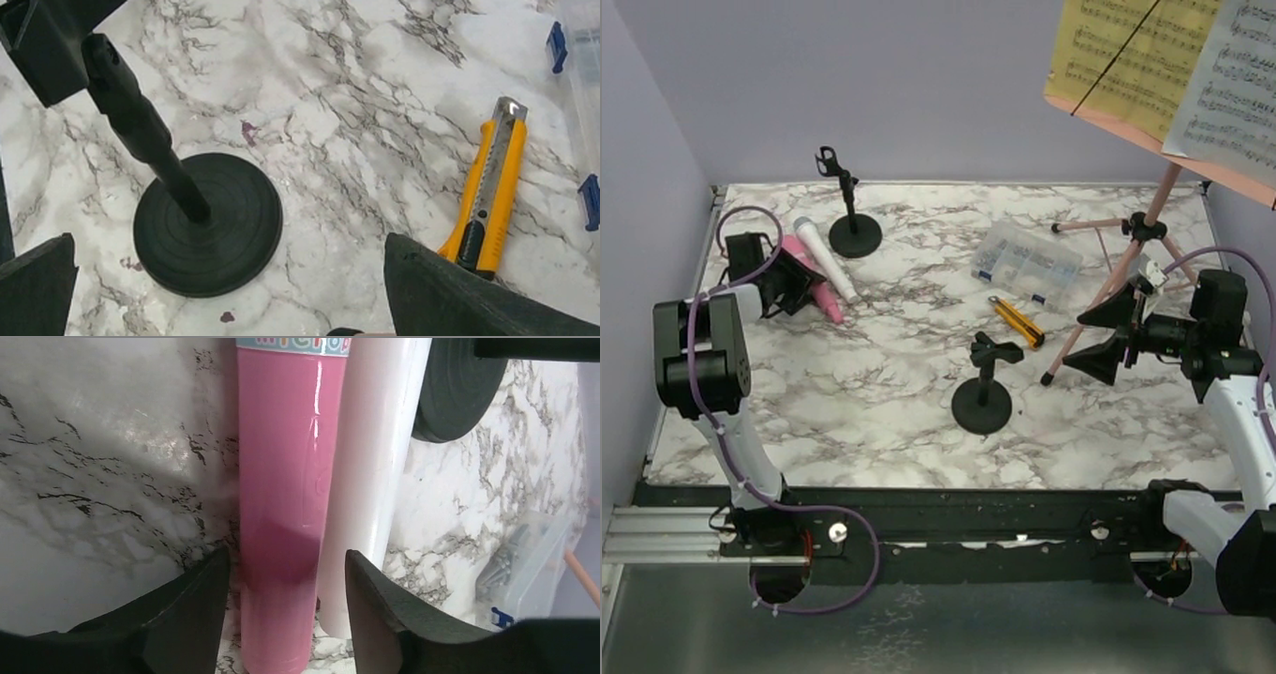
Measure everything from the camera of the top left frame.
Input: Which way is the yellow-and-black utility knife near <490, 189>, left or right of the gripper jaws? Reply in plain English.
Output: To center on the yellow-and-black utility knife near <490, 189>, the arm must translate right.
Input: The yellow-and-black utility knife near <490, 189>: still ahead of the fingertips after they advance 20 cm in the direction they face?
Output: no
